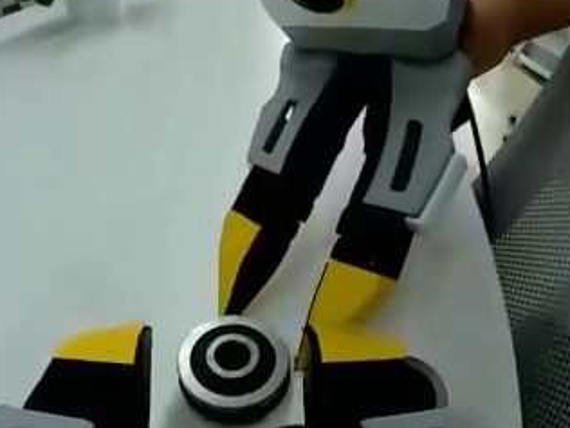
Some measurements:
Do you see a wheel anywhere? Yes.
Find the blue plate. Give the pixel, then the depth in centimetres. No blue plate in this image.
how far is the spot at pixel 482,396 from the spot at pixel 430,93 in real life
(Unit: centimetres) 13.1
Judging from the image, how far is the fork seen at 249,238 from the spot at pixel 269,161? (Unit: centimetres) Not in view.
